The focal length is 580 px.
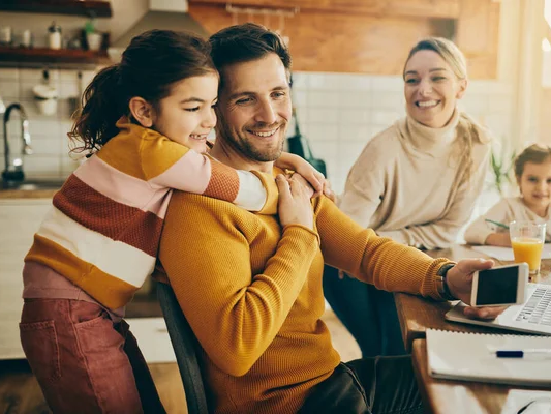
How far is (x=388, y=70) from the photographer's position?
3672 mm

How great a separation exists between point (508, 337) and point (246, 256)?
49 cm

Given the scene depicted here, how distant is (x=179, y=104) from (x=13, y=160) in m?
2.59

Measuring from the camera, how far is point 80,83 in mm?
3523

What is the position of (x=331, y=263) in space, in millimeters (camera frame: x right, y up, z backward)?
(140, -141, -1454)

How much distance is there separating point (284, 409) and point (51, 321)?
48cm

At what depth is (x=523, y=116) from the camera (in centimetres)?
377

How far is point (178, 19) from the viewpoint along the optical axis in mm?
3406

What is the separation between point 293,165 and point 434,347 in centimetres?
68

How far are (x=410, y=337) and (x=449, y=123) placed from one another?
1.17 m

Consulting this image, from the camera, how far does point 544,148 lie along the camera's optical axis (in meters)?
2.36

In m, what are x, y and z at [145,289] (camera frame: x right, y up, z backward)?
(-0.72, -0.46, -3.25)

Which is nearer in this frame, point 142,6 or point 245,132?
point 245,132

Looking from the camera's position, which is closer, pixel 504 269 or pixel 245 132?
pixel 504 269

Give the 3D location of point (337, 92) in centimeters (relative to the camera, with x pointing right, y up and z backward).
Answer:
(40, 74, -374)

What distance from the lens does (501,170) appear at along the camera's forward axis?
368cm

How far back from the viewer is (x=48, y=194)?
2.90 metres

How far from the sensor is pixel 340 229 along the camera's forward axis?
1411 mm

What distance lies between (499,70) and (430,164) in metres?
2.14

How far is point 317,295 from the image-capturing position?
1.25m

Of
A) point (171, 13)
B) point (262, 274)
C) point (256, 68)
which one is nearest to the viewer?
point (262, 274)

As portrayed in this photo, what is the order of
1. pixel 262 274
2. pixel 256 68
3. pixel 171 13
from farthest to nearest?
pixel 171 13 > pixel 256 68 > pixel 262 274

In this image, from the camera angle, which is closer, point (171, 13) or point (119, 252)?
point (119, 252)
